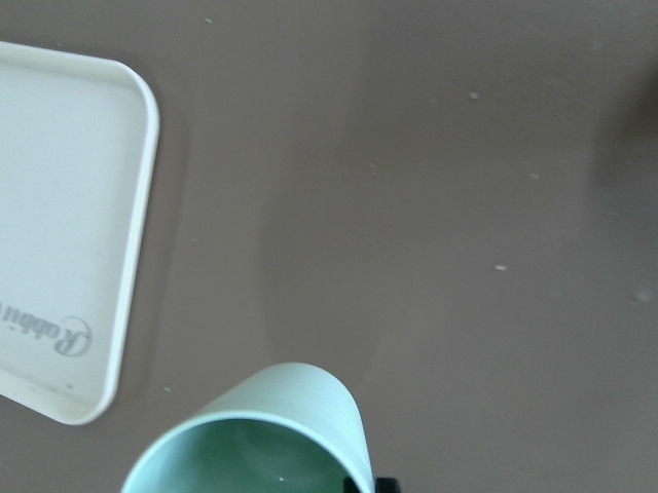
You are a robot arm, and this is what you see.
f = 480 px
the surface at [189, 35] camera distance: 26.7 cm.
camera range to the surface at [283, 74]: 25.1 cm.
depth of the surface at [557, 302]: 21.5 cm.
